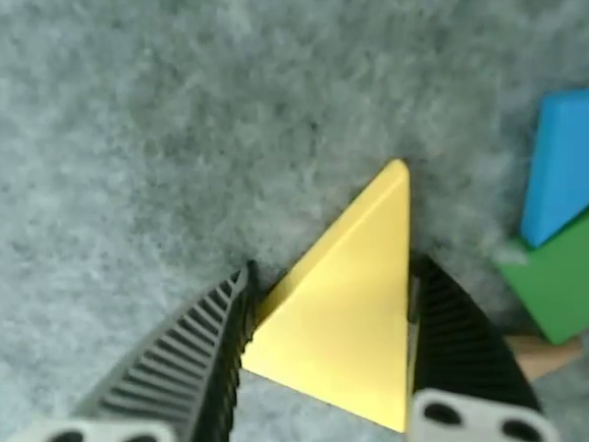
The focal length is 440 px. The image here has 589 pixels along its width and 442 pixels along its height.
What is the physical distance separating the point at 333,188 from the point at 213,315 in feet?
0.130

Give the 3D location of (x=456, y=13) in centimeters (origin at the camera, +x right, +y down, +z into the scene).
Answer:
(3.1, -3.9, 8.4)

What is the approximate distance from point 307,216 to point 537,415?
5.9cm

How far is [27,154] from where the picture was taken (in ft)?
0.294

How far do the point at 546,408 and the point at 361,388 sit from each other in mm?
80

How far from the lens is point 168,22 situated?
8.0 centimetres

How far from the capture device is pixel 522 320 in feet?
0.432

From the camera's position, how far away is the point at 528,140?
100mm

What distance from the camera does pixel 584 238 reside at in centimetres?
10.5

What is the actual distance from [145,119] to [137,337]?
0.061 m

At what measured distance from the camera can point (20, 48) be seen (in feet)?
0.261

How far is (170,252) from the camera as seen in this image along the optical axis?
106 millimetres

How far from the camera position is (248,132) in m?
0.092

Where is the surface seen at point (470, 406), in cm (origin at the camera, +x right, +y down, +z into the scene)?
(3.0, 3.1, 7.4)

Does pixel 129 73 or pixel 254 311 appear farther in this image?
pixel 254 311

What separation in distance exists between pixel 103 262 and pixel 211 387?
0.138 feet

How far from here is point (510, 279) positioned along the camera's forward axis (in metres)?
0.110

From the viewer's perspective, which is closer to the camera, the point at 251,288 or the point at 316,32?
the point at 316,32

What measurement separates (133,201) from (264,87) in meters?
0.038

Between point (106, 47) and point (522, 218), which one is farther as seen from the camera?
point (522, 218)

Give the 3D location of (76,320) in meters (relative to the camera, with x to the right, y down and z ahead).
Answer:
(-0.056, 0.025, 0.114)
